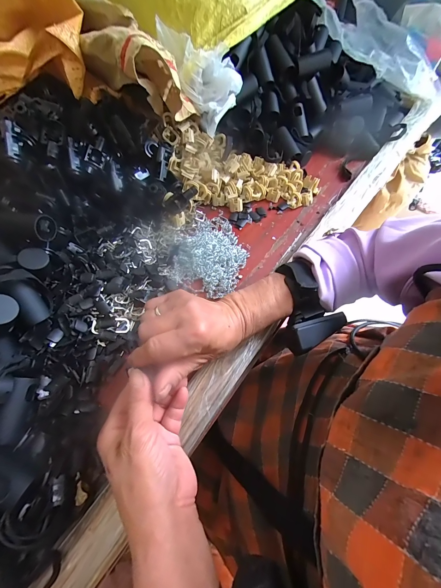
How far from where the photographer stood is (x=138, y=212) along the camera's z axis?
397 mm

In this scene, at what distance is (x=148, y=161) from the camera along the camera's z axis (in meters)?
0.42

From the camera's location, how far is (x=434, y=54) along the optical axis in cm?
59.6

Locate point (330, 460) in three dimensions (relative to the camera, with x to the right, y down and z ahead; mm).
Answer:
(70, 106, 166)

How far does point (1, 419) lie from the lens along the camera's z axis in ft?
0.80

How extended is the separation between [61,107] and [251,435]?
510 millimetres

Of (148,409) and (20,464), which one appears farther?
(20,464)

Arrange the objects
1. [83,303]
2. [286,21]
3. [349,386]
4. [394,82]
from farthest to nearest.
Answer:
[394,82] > [286,21] > [83,303] > [349,386]

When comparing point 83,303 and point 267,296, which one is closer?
point 267,296

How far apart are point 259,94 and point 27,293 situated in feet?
1.60

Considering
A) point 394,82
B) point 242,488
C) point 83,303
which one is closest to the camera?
point 242,488

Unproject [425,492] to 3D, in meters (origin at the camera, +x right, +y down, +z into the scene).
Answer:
(0.090, 0.087, 0.114)

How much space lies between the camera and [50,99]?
363 mm

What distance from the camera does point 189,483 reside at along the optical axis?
194 millimetres

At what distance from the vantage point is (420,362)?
0.497 ft

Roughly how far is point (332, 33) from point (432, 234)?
0.57 metres

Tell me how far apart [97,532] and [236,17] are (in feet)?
2.15

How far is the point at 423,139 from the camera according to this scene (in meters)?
0.76

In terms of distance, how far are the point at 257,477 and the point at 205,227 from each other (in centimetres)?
33.9

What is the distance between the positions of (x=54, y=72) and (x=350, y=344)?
574mm

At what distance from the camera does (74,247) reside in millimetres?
354

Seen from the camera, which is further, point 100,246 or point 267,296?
point 100,246

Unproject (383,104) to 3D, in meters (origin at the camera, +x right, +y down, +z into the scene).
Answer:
(0.327, -0.379, 0.522)
